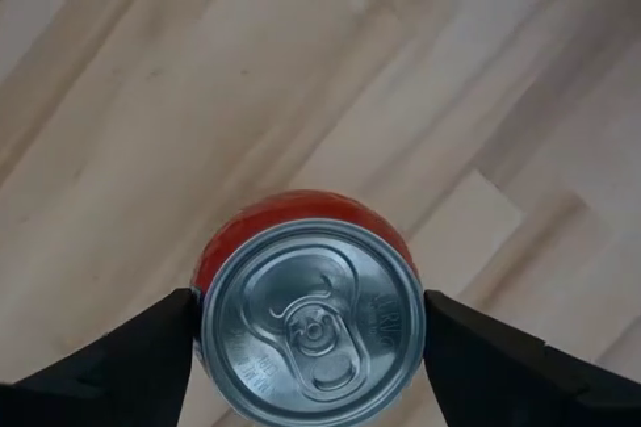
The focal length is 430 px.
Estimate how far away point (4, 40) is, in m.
0.198
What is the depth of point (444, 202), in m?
0.225
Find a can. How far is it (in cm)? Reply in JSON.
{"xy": [306, 284], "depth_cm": 9.9}
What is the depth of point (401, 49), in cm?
21.3
